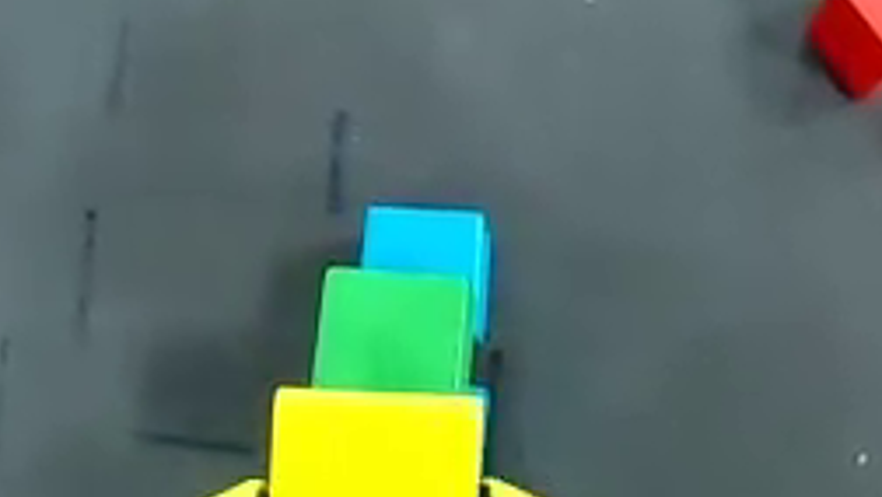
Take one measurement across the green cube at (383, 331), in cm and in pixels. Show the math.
True span ≈ 3.0 cm
Endpoints: (320, 326), (470, 340)
Span in pixels = √((470 − 320)² + (340 − 326)²) = 151 px
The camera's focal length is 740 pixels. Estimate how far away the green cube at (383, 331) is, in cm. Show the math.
Depth = focal length × true span ÷ span in pixels = 740 × 3.0 ÷ 151 = 14.7 cm
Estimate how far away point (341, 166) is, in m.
0.22
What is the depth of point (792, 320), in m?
0.18
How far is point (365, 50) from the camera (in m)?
0.23
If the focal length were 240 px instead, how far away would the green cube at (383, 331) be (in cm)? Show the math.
Depth = focal length × true span ÷ span in pixels = 240 × 3.0 ÷ 151 = 4.8 cm
